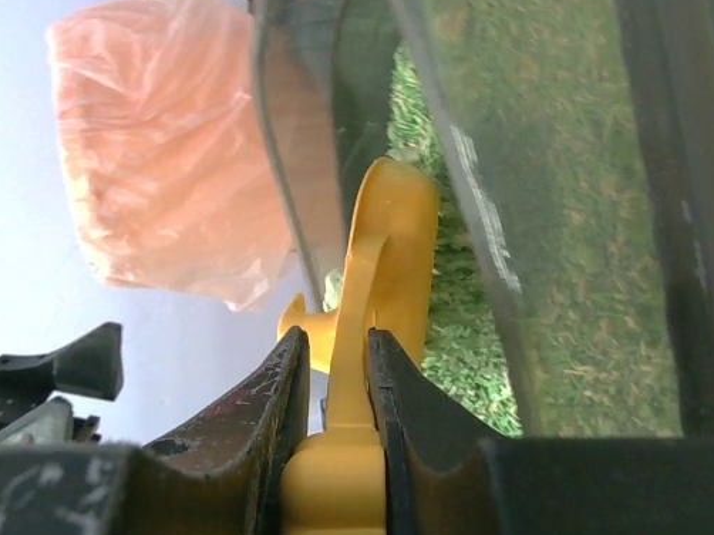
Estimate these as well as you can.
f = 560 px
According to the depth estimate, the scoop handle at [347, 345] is 12.8 cm from the camera.
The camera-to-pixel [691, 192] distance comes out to 10.2 cm.
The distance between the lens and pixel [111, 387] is 44.2 cm.
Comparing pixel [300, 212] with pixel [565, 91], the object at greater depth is pixel [300, 212].
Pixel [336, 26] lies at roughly 30.1 cm from the camera.
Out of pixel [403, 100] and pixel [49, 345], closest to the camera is pixel [403, 100].
